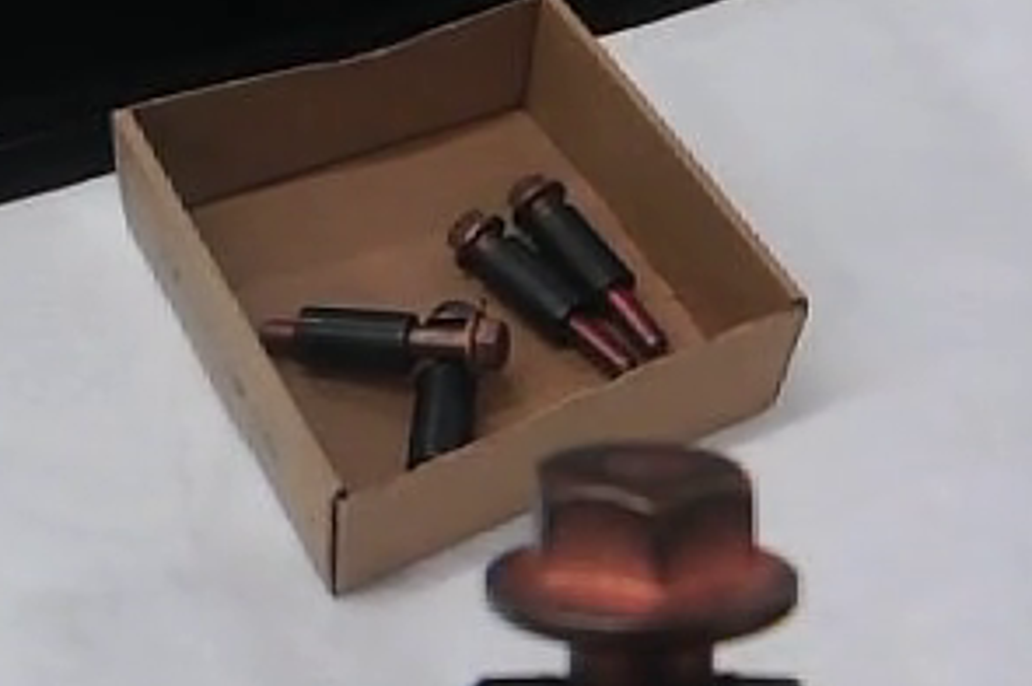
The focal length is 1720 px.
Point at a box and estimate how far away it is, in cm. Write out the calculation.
Location: (313, 183)
Edges: (206, 364), (687, 154)
Span in pixels = sqrt((687 - 206)^2 + (364 - 154)^2) = 525 px
Actual span ≈ 15.5 cm
Depth = focal length * actual span / span in pixels = 1720 * 15.5 / 525 = 50.8 cm
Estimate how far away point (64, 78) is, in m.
0.59
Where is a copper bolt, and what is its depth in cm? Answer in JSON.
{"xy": [645, 568], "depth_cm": 10.5}
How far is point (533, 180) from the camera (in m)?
0.55
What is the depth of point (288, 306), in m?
0.53
